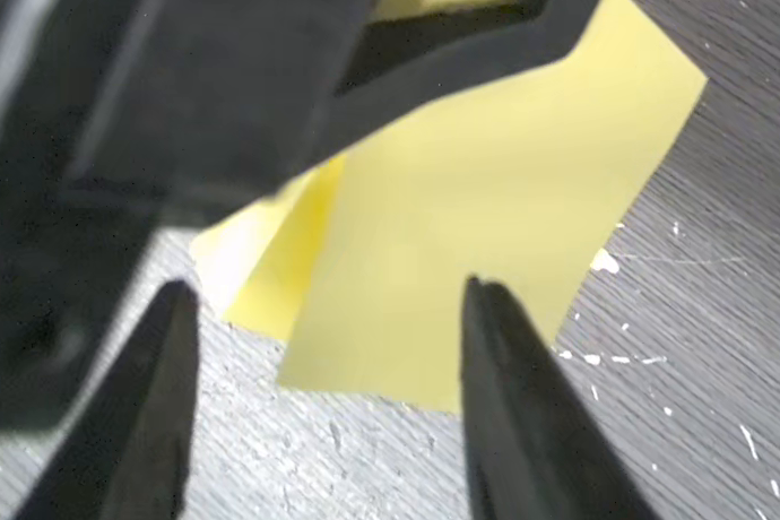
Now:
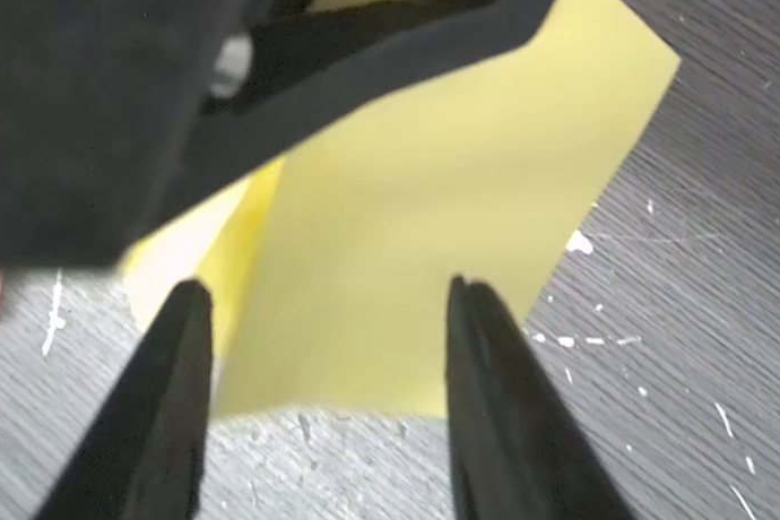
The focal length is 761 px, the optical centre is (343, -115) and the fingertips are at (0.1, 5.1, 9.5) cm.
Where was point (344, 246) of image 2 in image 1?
[397, 240]
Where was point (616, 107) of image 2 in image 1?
[645, 125]
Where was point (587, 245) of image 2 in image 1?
[613, 265]
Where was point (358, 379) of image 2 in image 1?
[401, 370]
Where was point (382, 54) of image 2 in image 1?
[437, 61]
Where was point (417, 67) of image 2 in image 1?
[467, 73]
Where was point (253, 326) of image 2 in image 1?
[308, 312]
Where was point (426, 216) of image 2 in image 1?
[471, 217]
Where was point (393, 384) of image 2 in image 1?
[432, 378]
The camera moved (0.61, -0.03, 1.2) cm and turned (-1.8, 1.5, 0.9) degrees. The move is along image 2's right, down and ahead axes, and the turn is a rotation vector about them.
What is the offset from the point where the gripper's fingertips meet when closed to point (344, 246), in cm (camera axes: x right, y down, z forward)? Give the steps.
Match in image 1: (397, 240)
Lens distortion: small
With the camera's turn undone = (397, 240) rotated by (1.8, -1.5, -0.9) degrees = (382, 210)
Parallax in x = 382 - 344 = 38 px
Pixels from centre = 382 - 343 = 39 px
Depth = (focal length * move right - pixels from centre * move ahead) / parallax = (761 * 0.61 - 39 * 1.2) / 38 = (464.21 - 46.8) / 38 = 417.41 / 38 = 11.0 cm
Right of the camera ~ 0.0 cm
Down from the camera ~ 4.9 cm
Offset = (right, down, depth) - fingertips = (0.0, 4.9, 11.0) - (0.1, 5.1, 9.5) = (-0.1, -0.2, 1.5) cm
Between the fingers? maybe
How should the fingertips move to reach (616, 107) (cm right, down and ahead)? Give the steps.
Match in image 1: (645, 125)
Lens distortion: small, but non-square pixels can throw off triangulation
Depth ~ 14.6 cm
Right of the camera ~ 5.3 cm
Down from the camera ~ 4.0 cm
Offset = (right, down, depth) - fingertips = (5.3, 4.0, 14.6) - (0.1, 5.1, 9.5) = (5.2, -1.1, 5.1) cm
Between the fingers? no
